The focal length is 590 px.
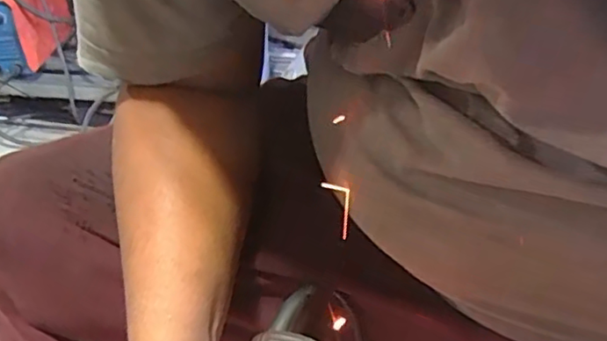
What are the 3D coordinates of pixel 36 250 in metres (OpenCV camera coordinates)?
(-0.206, 0.061, 0.429)

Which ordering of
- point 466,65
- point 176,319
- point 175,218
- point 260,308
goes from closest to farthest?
1. point 466,65
2. point 176,319
3. point 175,218
4. point 260,308

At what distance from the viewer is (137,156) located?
0.380 meters

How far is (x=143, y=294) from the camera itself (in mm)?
335

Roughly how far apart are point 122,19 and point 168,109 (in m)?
0.063

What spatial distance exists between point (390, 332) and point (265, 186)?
136mm

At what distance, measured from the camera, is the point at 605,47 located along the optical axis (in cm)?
22.7

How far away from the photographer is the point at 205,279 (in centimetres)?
35.1

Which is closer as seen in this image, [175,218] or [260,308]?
[175,218]

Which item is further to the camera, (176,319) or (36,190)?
(36,190)

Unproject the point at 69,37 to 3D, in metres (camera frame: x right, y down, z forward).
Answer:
(-0.678, -0.385, 1.671)

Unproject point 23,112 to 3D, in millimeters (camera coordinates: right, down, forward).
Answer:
(-819, -171, 1648)

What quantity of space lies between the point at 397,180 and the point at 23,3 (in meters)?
1.451

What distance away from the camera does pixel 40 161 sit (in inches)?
17.63

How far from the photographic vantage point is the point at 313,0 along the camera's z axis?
27.7 centimetres

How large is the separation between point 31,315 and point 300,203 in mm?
235

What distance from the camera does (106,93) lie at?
5.140 feet

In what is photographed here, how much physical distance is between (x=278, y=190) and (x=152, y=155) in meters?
0.109

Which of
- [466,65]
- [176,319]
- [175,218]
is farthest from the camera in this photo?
[175,218]

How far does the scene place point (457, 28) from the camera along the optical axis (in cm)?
25.2

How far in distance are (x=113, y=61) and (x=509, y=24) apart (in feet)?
0.793

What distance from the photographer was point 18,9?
1.442 meters

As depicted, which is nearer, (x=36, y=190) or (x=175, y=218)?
(x=175, y=218)
